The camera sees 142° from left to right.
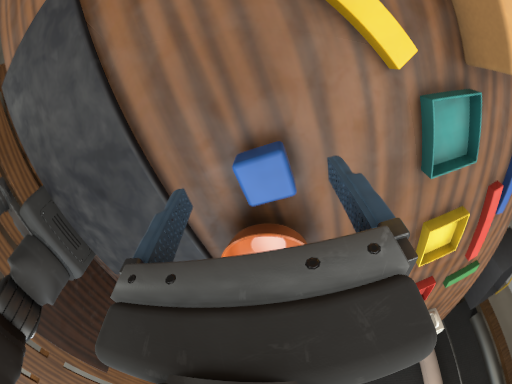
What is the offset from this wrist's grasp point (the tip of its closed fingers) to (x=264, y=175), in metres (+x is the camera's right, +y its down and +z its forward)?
(0.009, -0.009, 0.038)

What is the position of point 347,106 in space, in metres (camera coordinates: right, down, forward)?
(0.091, -0.085, 0.179)

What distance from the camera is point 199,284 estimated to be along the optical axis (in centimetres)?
6.3

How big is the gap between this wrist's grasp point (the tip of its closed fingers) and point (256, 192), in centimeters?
4.9

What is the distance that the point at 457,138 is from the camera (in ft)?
0.56

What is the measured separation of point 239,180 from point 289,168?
0.05 m

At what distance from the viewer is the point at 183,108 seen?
0.627ft

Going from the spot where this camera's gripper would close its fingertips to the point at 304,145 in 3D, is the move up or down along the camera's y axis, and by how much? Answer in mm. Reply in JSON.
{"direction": "up", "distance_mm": 42}

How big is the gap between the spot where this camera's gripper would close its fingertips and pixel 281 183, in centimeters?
4.8

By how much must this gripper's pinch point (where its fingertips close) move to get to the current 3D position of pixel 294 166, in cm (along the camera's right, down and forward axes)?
(4.2, -2.1, 6.6)

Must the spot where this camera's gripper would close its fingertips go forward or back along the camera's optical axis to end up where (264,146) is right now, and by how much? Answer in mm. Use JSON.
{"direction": "forward", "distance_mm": 47}

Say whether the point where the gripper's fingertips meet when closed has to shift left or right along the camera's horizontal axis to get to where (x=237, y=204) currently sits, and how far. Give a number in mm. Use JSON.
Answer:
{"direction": "left", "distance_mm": 22}

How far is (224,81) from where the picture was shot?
0.575ft

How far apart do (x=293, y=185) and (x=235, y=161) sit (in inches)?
2.39

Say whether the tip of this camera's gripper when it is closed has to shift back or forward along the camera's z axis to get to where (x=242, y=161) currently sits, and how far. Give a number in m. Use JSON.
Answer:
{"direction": "forward", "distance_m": 0.035}

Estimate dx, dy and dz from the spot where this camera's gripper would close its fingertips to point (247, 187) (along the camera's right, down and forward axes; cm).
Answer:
(-0.8, 0.2, 4.6)

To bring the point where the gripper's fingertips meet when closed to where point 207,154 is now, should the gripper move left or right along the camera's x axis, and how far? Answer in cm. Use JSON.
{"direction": "left", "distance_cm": 5.2}

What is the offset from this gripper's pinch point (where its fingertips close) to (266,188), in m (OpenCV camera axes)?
(0.011, 0.003, 0.046)

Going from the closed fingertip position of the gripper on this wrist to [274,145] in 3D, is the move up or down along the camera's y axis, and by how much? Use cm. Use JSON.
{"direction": "up", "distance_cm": 3.8}

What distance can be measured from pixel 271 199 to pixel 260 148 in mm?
52
